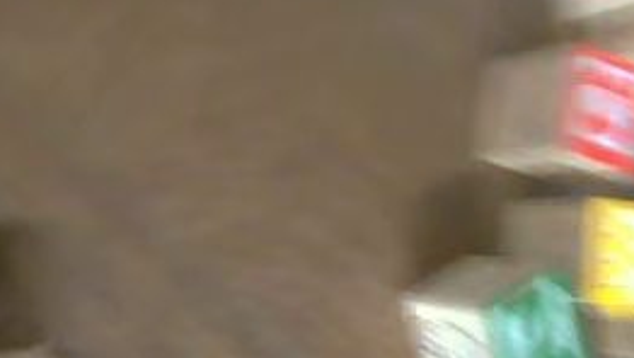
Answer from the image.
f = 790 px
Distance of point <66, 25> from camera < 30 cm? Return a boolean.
true
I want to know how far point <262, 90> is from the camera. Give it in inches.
Approximately 8.2 in.
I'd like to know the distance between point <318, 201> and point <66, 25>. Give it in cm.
8.1 cm or so.
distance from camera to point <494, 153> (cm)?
The depth is 25.0 cm.
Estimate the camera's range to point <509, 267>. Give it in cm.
23.3 cm or so.
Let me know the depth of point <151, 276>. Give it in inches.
Estimated at 7.4 in.
